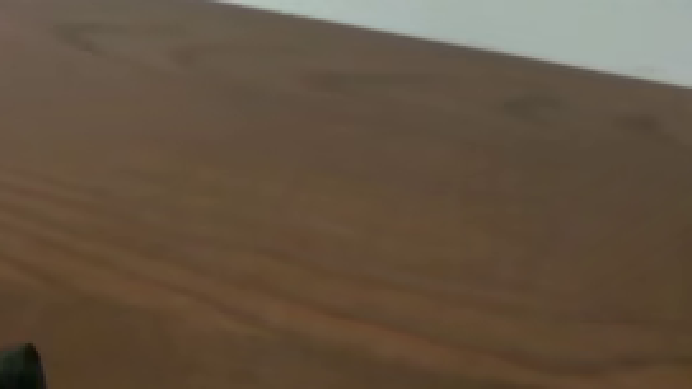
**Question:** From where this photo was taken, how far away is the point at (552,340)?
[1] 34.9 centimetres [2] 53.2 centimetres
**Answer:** 1

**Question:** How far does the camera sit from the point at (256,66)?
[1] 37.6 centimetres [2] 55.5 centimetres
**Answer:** 2

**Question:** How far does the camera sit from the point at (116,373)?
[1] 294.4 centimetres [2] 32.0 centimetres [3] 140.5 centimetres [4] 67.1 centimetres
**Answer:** 2

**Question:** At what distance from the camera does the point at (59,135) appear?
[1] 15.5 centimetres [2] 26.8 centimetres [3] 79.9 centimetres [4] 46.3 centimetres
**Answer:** 4

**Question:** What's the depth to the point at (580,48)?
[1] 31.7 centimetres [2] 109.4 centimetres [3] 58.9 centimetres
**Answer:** 3

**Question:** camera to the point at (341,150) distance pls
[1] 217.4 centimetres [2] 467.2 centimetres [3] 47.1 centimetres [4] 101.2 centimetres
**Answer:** 3

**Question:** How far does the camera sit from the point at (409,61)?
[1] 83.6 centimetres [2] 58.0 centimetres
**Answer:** 2

